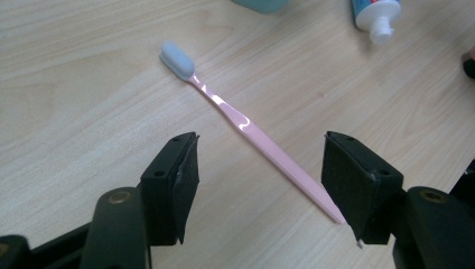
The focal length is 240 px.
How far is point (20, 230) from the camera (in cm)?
13.0
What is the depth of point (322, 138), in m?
0.202
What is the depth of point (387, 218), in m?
0.071
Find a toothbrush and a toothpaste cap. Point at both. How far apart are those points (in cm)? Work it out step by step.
Toothbrush: at (247, 124), depth ≈ 18.4 cm
Toothpaste cap: at (381, 31), depth ≈ 22.0 cm
Offset in the image plane ≈ 15.1 cm
Depth offset = 22.0 - 18.4 = 3.6 cm
Distance = √(offset in the image plane² + depth offset²) = √(15.1² + 3.6²) = 15.5 cm
